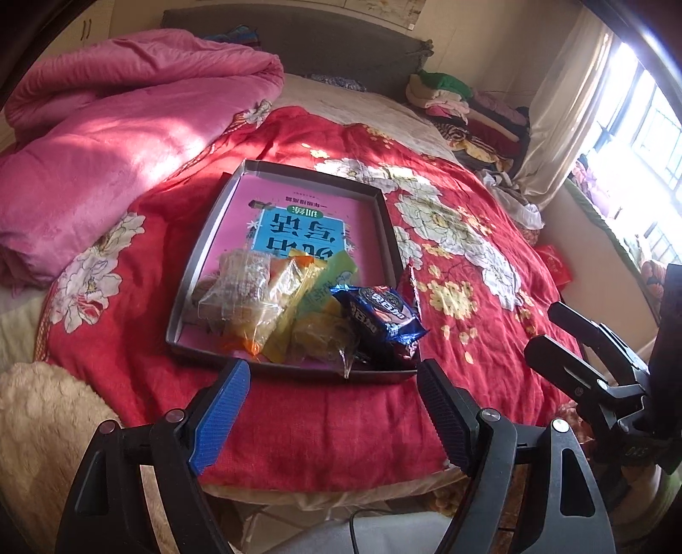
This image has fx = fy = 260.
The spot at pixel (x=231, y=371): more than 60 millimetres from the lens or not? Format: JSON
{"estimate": true}
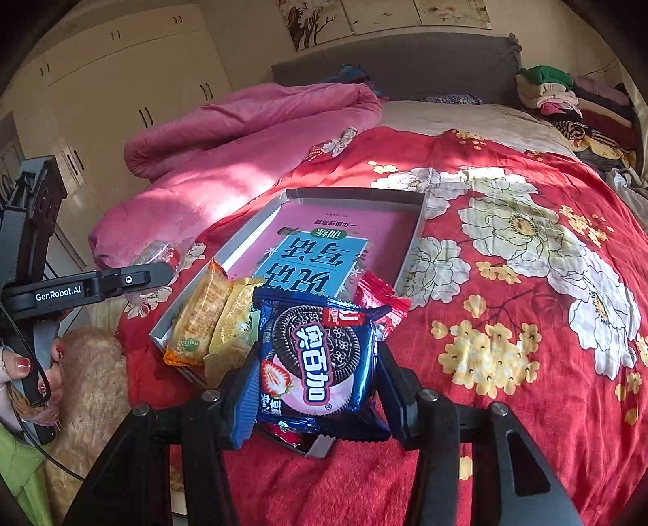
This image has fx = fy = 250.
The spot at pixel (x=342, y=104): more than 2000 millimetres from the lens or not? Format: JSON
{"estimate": false}
